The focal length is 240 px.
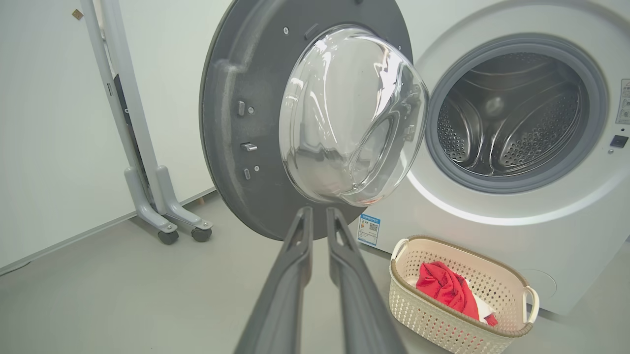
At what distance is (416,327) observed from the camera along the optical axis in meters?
0.534

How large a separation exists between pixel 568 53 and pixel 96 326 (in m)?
1.000

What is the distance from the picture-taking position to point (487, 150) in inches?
21.45

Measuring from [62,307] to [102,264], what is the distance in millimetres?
117

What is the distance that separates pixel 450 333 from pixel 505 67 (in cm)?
54.7

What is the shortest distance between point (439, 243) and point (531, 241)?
0.200m

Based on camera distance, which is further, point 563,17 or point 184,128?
point 184,128

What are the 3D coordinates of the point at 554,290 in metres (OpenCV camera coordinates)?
(0.591, 0.255, 0.574)

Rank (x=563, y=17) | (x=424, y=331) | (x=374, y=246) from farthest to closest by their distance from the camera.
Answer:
1. (x=374, y=246)
2. (x=424, y=331)
3. (x=563, y=17)

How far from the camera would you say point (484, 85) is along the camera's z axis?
49.6 centimetres

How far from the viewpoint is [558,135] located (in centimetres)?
46.7

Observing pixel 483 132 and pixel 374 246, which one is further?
pixel 374 246

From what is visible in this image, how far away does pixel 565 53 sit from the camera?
39.4 centimetres

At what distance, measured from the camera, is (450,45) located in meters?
0.476

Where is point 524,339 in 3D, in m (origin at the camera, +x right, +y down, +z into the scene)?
(0.499, 0.362, 0.555)

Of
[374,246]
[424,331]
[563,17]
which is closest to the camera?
[563,17]

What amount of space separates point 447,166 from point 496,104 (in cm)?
16.2

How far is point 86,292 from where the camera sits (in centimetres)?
49.5

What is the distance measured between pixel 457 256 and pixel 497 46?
1.574 feet

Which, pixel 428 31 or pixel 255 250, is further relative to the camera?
pixel 255 250

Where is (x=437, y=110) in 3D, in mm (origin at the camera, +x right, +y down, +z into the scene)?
(269, -175, 536)

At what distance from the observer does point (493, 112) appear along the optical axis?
1.683 ft

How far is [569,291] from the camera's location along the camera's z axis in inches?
21.75
